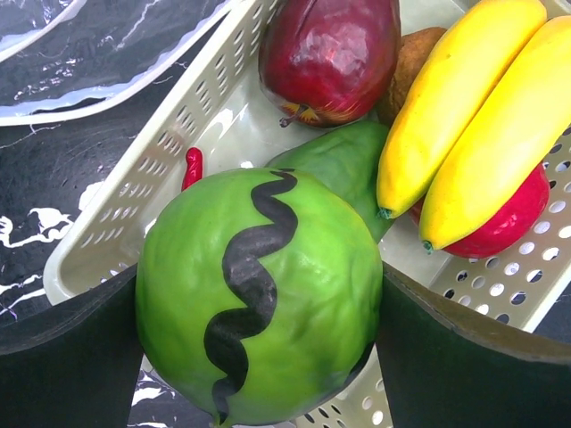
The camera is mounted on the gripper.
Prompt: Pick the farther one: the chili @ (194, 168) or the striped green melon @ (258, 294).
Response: chili

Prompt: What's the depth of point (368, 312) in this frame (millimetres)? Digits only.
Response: 111

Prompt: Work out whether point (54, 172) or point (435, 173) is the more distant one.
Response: point (54, 172)

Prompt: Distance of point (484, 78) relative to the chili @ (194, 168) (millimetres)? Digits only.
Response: 164

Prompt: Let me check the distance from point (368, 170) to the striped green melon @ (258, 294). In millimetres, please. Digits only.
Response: 127

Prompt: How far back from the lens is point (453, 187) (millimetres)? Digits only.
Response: 177

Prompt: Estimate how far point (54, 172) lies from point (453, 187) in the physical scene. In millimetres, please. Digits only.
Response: 229

